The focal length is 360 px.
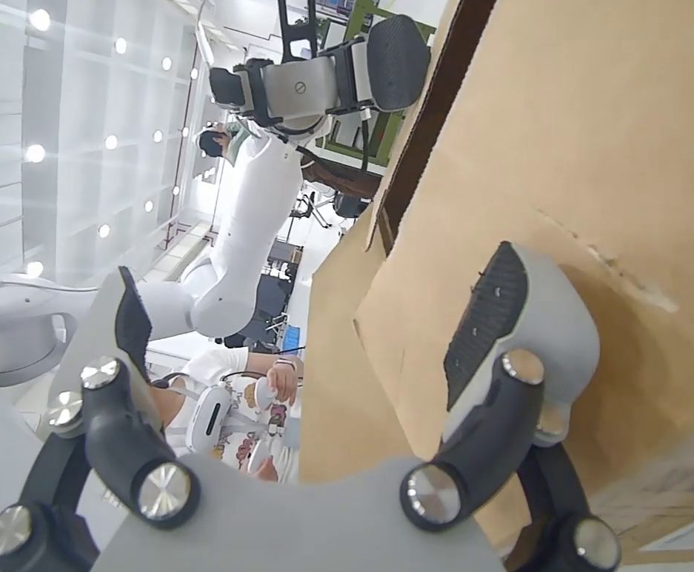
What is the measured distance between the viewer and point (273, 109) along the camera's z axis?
10.12 inches

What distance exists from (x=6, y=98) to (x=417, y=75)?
5180 millimetres

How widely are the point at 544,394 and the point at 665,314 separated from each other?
0.037m

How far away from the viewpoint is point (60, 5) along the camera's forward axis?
11.293ft

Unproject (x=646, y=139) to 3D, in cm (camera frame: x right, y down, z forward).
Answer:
(7.4, -3.6, 8.6)

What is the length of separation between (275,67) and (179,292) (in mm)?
402

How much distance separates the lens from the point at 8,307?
1.244 feet

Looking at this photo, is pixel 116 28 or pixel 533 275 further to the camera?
pixel 116 28

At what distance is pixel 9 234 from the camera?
3736 mm

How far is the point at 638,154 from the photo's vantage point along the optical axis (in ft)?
0.288

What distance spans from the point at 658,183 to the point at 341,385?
0.220 m

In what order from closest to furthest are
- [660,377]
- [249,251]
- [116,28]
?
[660,377]
[249,251]
[116,28]

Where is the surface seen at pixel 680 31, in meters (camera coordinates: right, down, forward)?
(0.080, -0.060, 0.077)

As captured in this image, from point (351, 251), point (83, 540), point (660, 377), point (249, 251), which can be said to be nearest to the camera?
point (83, 540)

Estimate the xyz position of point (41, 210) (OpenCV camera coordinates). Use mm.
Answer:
(-3968, -949, 4076)

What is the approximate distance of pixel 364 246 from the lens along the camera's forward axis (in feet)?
1.079

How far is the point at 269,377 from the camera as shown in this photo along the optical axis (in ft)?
3.035

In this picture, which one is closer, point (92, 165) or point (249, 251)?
point (249, 251)

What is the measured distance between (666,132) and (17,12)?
17.883 feet

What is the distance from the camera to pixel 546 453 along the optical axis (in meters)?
0.081

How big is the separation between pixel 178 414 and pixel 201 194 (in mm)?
6473

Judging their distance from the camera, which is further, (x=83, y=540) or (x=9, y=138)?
(x=9, y=138)

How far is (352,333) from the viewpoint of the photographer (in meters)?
0.284
